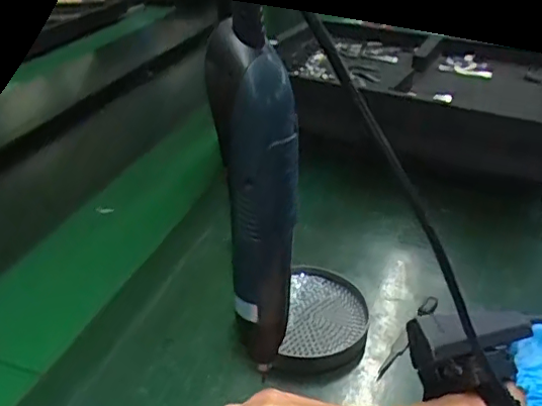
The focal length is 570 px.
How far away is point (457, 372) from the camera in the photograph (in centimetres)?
33.8

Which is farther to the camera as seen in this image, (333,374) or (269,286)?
(333,374)

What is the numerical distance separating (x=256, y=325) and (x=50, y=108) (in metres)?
1.555

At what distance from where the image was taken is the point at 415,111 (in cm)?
62.7

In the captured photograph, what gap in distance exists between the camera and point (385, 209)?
726 mm

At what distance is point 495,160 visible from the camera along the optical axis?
665mm

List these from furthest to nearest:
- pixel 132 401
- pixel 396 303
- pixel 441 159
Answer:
pixel 441 159
pixel 396 303
pixel 132 401

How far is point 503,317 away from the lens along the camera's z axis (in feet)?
1.162

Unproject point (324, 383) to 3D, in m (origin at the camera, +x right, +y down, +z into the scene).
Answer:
(0.042, 0.142, 0.448)

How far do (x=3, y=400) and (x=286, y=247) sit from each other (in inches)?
17.13

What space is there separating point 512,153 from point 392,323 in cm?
28.1

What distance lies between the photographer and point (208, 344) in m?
0.482

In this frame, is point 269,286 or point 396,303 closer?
point 269,286

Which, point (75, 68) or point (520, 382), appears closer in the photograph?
point (520, 382)

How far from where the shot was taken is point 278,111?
0.255 m

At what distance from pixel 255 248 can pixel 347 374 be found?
0.214 meters

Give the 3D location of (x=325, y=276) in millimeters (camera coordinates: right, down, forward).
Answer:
(51, 70, 542)

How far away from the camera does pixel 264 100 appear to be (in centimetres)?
25.4

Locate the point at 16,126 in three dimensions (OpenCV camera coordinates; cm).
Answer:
(-76.2, -22.9, 170.7)

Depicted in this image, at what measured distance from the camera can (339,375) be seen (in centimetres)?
45.7

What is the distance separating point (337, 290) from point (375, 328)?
51 mm

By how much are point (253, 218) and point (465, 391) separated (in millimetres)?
172

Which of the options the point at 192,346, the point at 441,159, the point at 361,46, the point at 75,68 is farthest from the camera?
the point at 75,68
